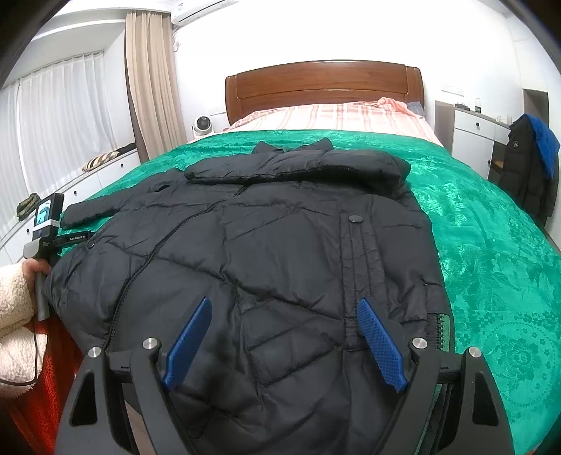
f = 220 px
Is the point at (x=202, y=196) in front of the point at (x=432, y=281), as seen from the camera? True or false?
false

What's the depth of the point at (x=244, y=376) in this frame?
10.1 centimeters

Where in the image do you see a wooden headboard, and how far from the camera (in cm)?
(x=323, y=87), 147.2 centimeters

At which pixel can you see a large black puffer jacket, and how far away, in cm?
(x=281, y=251), 17.5 centimeters

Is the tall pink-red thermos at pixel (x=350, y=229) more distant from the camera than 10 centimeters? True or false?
not in frame

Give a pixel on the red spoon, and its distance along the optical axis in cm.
can't see any red spoon

